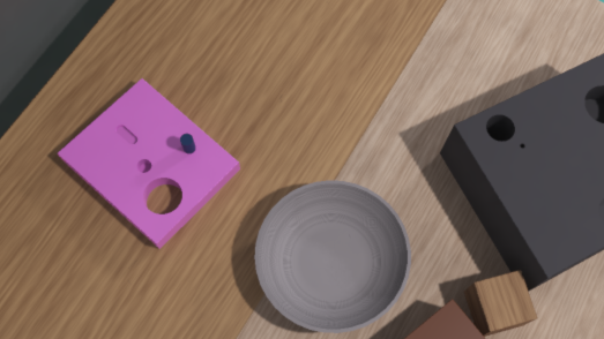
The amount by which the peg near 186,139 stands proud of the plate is 2 cm.
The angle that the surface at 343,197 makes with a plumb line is 40 degrees.
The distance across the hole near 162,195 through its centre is 3 cm.
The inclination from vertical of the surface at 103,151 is 90 degrees.
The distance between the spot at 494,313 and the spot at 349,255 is 13 cm.
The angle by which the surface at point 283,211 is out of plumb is 36 degrees.
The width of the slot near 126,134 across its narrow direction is 1 cm.
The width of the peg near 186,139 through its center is 1 cm.
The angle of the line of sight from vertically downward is 20 degrees.
